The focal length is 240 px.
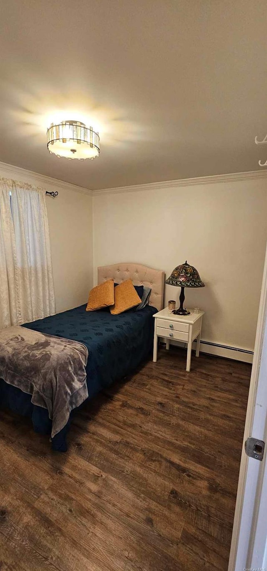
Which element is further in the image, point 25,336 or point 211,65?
point 25,336

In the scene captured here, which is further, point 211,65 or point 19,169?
point 19,169

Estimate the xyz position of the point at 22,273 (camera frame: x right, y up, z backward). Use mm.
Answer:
(-1346, 152, -2869)

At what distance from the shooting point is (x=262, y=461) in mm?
628

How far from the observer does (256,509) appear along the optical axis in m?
0.64

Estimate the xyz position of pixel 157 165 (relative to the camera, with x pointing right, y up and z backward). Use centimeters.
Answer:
(26, 131, -257)

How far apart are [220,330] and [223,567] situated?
2.28 metres

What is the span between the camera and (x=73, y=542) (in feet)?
3.88

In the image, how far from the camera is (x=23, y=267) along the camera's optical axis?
113 inches

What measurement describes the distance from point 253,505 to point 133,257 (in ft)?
10.5

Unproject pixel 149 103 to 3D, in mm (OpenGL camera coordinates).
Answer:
(98, 1106, -1435)

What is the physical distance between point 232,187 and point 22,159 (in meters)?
2.38

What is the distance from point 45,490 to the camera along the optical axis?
1.43 m

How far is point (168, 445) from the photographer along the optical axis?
69.4 inches

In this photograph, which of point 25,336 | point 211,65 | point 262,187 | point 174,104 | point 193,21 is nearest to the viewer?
point 193,21

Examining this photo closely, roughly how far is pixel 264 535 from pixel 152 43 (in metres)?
1.76

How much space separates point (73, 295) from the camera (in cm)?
377

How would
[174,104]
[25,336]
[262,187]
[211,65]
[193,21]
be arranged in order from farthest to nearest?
1. [262,187]
2. [25,336]
3. [174,104]
4. [211,65]
5. [193,21]

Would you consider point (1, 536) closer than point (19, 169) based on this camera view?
Yes

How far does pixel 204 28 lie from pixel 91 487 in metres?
2.38

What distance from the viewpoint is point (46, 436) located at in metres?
1.85

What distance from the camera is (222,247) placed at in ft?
9.79

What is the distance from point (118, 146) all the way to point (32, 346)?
6.14 ft
